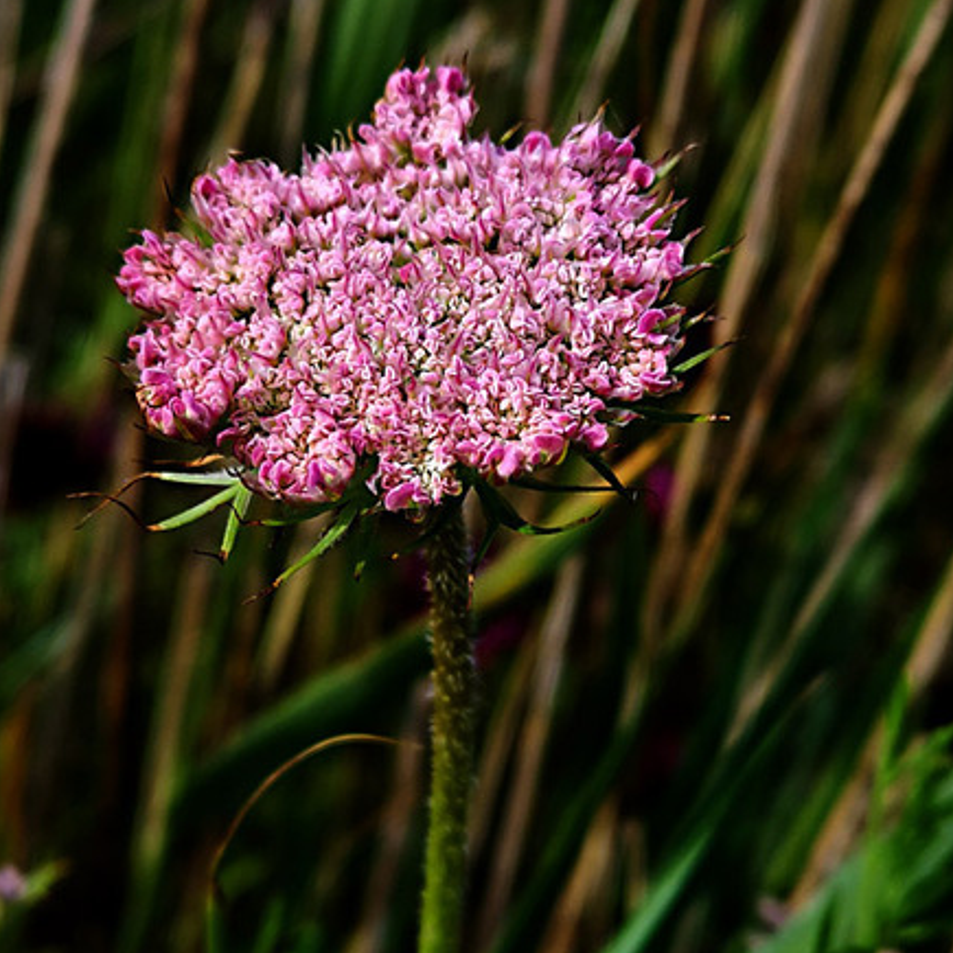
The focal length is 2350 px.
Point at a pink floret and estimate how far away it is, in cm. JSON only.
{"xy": [408, 305], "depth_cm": 23.4}
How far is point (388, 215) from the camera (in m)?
0.24
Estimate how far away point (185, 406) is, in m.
0.23
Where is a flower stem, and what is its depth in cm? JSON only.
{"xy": [432, 925], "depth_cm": 25.4}
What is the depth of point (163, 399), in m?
0.24
